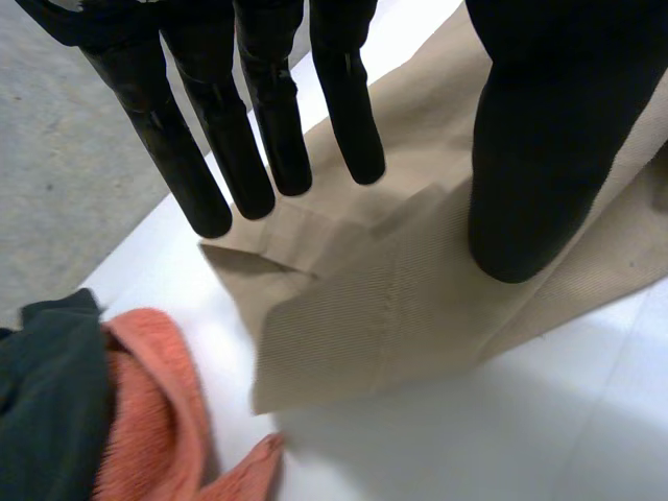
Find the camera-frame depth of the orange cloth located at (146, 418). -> Depth: 0.169 m.
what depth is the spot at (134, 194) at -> Maybe 0.527 m.
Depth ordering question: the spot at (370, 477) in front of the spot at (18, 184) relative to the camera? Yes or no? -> Yes
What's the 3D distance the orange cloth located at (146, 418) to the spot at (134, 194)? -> Just about 0.426 m.
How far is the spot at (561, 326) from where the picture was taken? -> Its depth is about 0.127 m.
